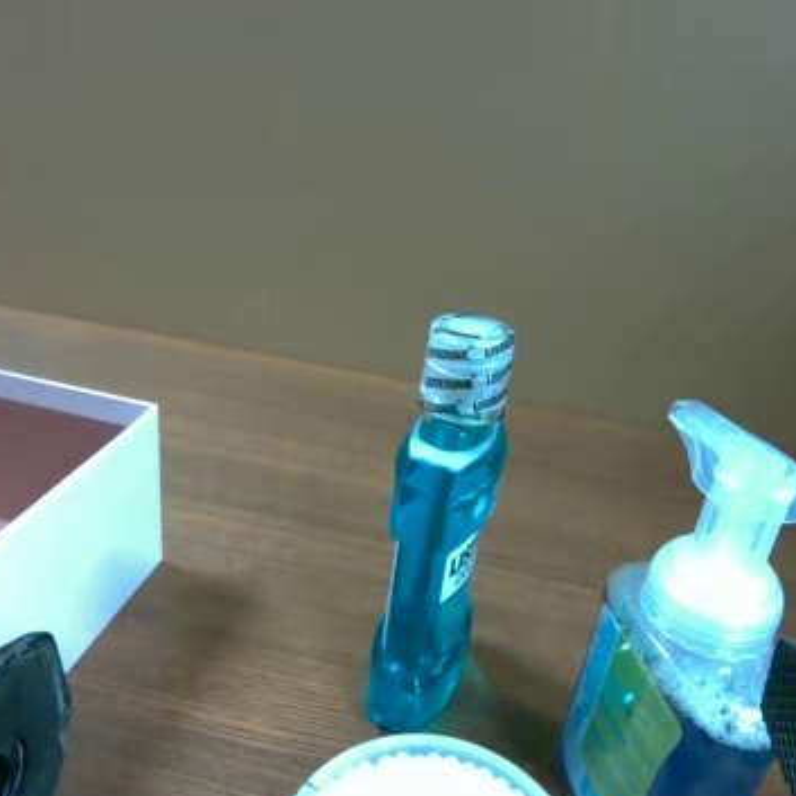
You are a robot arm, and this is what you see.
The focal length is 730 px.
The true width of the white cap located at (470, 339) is 3.1cm.
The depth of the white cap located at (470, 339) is 25.3cm.
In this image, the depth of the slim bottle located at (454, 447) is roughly 26.0cm.
